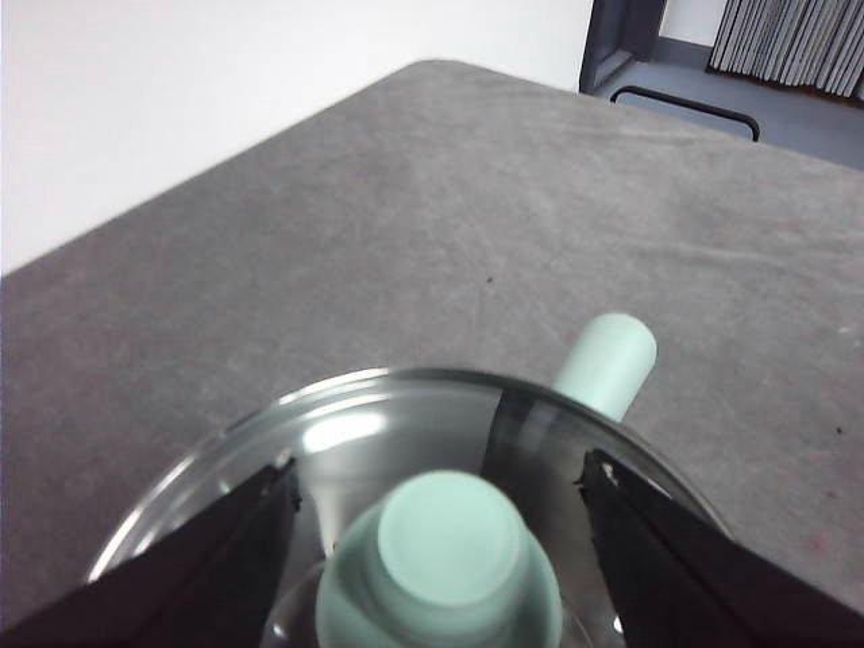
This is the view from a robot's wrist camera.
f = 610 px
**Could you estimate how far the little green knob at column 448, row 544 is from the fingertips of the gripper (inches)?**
0.7in

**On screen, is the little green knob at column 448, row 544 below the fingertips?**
yes

